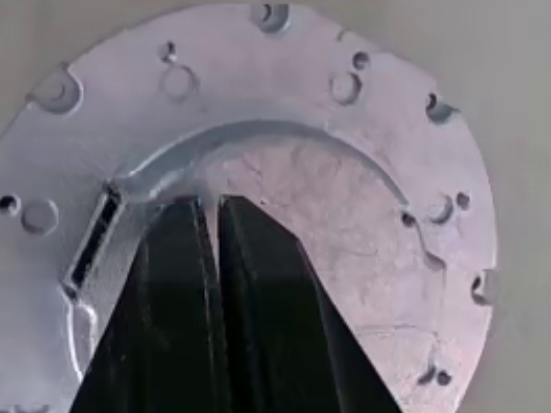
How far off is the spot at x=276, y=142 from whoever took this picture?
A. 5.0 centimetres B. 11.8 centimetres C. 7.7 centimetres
B. 11.8 centimetres
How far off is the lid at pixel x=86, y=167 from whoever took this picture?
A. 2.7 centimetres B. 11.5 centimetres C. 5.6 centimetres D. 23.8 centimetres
B. 11.5 centimetres
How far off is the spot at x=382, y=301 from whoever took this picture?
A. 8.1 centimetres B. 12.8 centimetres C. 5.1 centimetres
B. 12.8 centimetres
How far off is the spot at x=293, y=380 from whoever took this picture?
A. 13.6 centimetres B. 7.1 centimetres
B. 7.1 centimetres
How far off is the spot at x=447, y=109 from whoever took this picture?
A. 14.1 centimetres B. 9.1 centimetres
A. 14.1 centimetres
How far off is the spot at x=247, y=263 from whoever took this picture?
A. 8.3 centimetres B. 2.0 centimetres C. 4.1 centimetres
A. 8.3 centimetres
